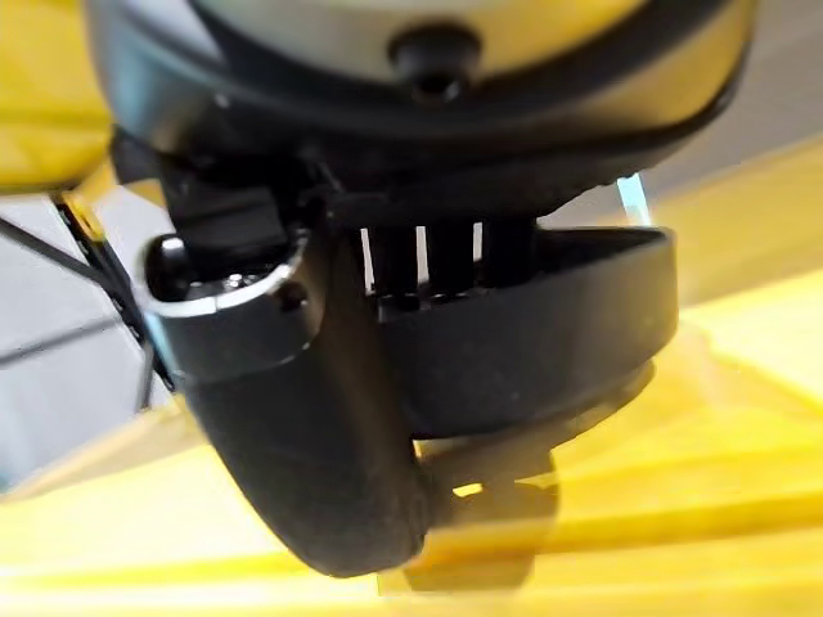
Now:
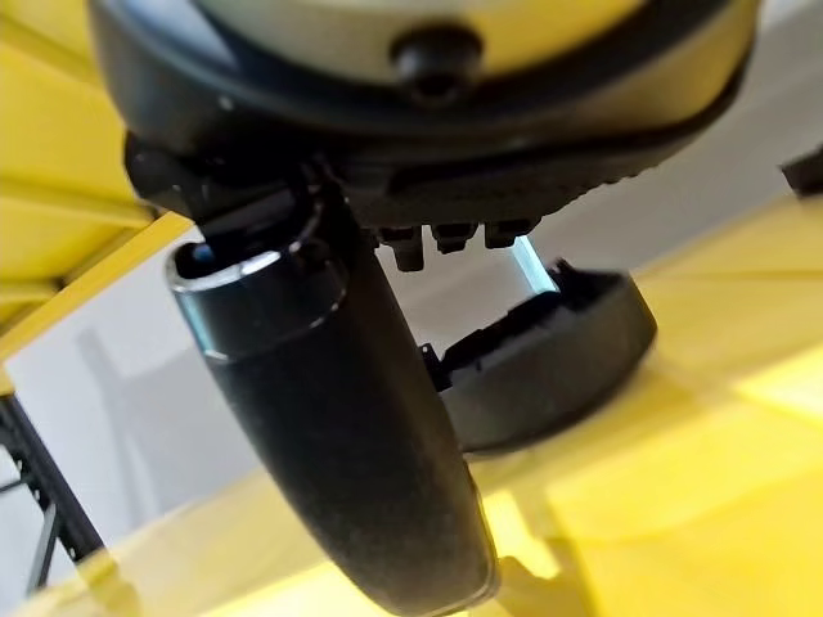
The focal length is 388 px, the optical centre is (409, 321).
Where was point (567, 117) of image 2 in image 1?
on the gripper
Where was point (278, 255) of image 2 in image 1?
moved
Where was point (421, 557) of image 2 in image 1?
moved
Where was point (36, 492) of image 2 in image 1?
[134, 329]
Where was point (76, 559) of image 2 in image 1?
[169, 386]
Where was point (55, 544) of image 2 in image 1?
[152, 372]
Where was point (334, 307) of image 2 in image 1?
on the gripper
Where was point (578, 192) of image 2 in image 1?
on the gripper
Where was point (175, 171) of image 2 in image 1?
on the gripper
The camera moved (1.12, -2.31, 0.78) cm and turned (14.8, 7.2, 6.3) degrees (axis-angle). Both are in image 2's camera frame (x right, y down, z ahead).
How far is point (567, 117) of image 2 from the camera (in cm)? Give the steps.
Match in image 1: it moves with the camera, so can't triangulate
Depth by eye ≈ 4.8 cm
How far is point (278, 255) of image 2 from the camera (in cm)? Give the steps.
Match in image 1: it moved, so can't triangulate
Depth by eye ≈ 5.5 cm
